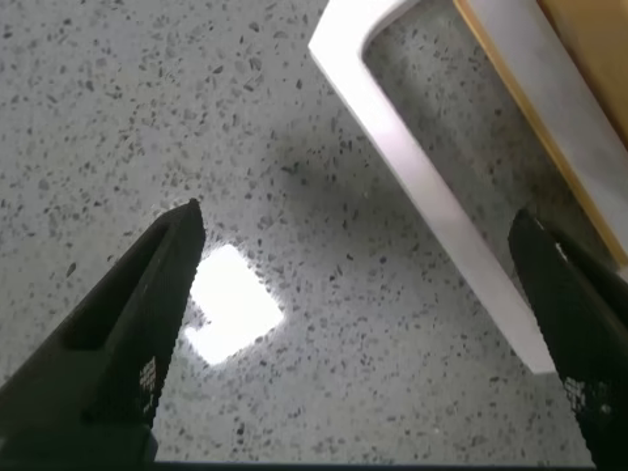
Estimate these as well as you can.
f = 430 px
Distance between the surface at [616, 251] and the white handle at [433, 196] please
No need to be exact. roughly 9 centimeters
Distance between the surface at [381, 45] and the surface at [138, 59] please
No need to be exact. roughly 10 centimeters
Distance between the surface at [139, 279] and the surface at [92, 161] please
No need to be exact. roughly 11 centimeters
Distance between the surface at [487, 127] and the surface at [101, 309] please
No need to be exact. roughly 15 centimeters
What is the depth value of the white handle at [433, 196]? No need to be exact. roughly 14 centimeters
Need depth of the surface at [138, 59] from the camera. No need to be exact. roughly 18 centimeters
